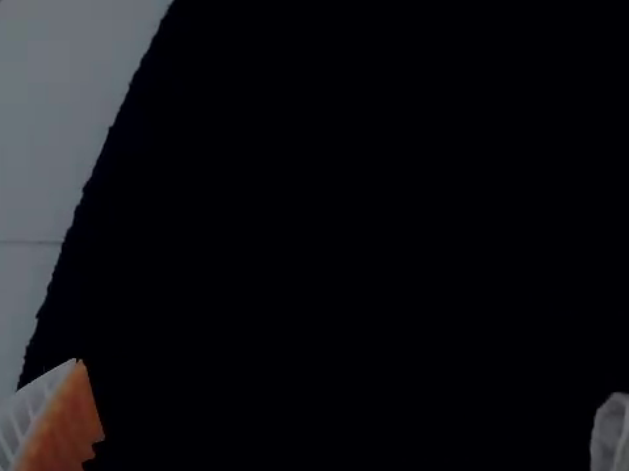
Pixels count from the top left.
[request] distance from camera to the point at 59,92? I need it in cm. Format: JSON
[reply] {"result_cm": 44.9}
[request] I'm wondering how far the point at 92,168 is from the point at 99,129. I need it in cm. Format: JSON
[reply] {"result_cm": 3.2}
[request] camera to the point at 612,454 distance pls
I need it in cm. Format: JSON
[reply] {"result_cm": 22.7}
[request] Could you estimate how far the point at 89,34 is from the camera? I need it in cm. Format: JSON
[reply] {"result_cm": 48.0}
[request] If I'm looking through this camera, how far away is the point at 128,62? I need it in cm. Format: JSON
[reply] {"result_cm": 44.8}
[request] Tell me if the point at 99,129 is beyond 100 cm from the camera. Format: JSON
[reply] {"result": false}
